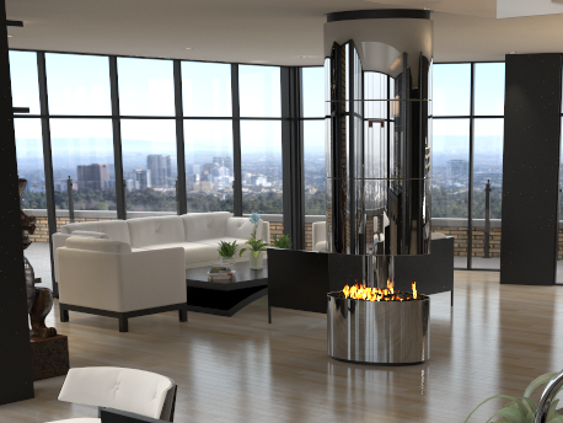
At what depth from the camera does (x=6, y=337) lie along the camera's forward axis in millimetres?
7620

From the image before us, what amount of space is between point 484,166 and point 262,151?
9.93 feet

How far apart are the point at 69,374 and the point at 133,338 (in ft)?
14.8

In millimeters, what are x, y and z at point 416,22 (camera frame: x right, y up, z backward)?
(1020, 1400, -8433)

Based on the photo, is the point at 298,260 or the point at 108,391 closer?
the point at 108,391

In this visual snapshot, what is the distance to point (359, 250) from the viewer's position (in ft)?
28.3

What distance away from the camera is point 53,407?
749 centimetres

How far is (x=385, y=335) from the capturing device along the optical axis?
8.59 meters

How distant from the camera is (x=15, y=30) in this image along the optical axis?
1018 centimetres

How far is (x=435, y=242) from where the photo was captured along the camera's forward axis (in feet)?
37.3

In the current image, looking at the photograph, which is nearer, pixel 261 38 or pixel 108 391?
pixel 108 391

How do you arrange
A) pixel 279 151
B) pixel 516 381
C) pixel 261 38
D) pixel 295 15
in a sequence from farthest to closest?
1. pixel 279 151
2. pixel 261 38
3. pixel 295 15
4. pixel 516 381

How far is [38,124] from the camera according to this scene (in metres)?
12.6

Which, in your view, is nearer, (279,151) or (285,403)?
(285,403)

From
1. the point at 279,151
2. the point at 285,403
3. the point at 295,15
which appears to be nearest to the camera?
the point at 285,403

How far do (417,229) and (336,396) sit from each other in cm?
163

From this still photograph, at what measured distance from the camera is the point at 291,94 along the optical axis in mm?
15426

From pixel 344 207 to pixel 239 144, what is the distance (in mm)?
6242

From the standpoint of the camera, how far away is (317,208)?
15.5 meters

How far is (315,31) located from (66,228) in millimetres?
3966

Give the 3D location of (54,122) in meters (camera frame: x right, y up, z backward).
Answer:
(-2.54, 0.97, -12.76)

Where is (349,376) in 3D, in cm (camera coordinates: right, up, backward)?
(52, -126, -827)

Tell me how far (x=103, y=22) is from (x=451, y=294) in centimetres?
460
